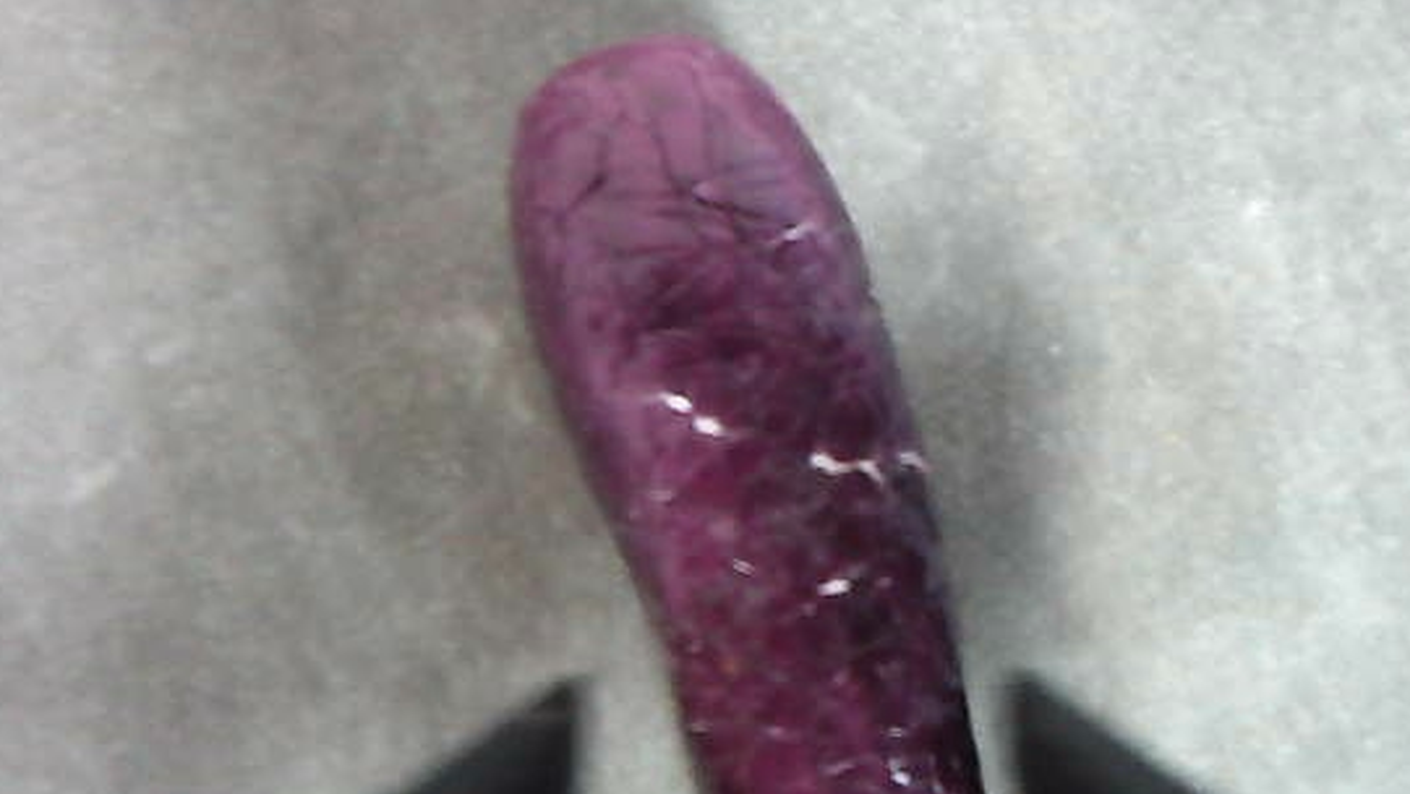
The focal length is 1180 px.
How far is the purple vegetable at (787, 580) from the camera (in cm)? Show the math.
True size ≈ 3.1 cm
Edge pixels: (655, 621), (935, 536)
Size in pixels = √((935 − 655)² + (621 − 536)²) = 293 px
Distance from the camera = focal length × true size ÷ size in pixels = 1180 × 3.1 ÷ 293 = 12.5 cm
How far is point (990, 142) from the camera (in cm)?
16.6
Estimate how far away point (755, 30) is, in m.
0.162
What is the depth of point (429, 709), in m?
0.149
